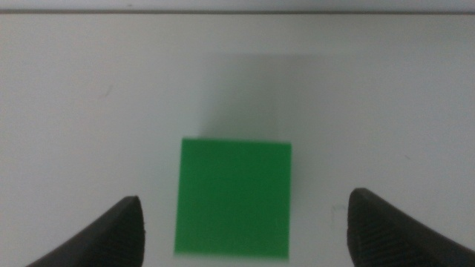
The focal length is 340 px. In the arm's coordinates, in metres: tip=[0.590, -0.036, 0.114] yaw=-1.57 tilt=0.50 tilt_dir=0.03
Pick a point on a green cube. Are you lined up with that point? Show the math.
Green cube: pixel (234, 196)
Spot straight below the gripper: (250, 207)
Gap right in the picture ~ -0.007 m
Gap up in the picture ~ 0.005 m
Picture right, in the arm's axes = (cos(yaw), sin(yaw)) = (cos(-1.57), sin(-1.57)) = (0.001, -1.000)
Picture up, in the arm's axes = (-sin(yaw), cos(yaw)) = (1.000, 0.001)
Move = gap right * picture right + gap up * picture up = -0.007 * (0.001, -1.000) + 0.005 * (1.000, 0.001) = (0.005, 0.007) m
New position = tip + move = (0.590, -0.036) + (0.005, 0.007) = (0.595, -0.029) m
Length of the move = sqrt(0.005**2 + 0.007**2) = 0.009 m
Lined up (within 0.02 m)? 0.009 < 0.02, so yes
